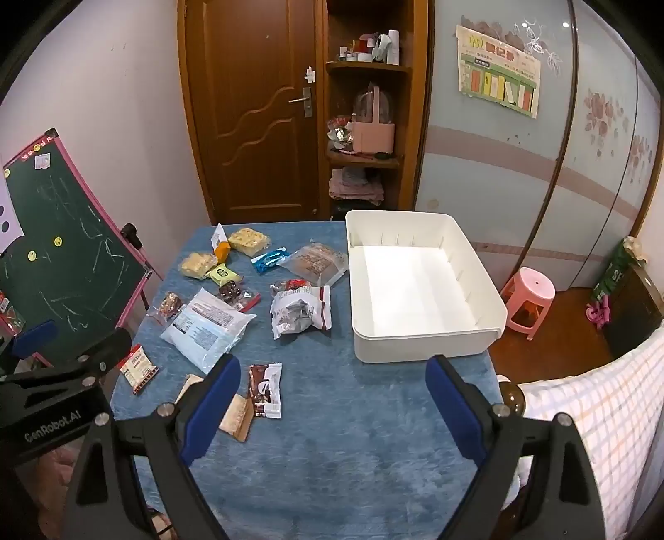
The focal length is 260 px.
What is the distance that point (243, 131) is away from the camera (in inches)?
51.30

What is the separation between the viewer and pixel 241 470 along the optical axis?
0.820ft

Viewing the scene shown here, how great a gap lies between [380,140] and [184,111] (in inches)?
49.48

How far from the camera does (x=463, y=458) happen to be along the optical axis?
0.826 ft

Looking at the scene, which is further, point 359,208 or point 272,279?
point 359,208

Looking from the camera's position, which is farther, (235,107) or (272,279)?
(235,107)

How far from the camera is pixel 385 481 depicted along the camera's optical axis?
0.24m

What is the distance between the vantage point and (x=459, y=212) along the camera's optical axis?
39.72 inches

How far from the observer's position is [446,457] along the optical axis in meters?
0.26

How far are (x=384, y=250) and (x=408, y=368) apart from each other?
287 millimetres

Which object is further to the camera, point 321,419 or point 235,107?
point 235,107

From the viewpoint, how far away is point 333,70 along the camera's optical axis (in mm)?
891

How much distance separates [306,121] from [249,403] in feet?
4.89

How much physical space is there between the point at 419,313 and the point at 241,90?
1545 mm

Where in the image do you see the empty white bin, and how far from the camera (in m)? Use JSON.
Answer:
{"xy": [415, 283], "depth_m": 0.489}

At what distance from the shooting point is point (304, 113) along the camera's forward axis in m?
1.24

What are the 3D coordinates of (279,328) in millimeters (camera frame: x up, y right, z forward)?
(-65, -82, 376)

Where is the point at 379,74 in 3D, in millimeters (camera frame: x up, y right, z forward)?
(976, 215, 861)
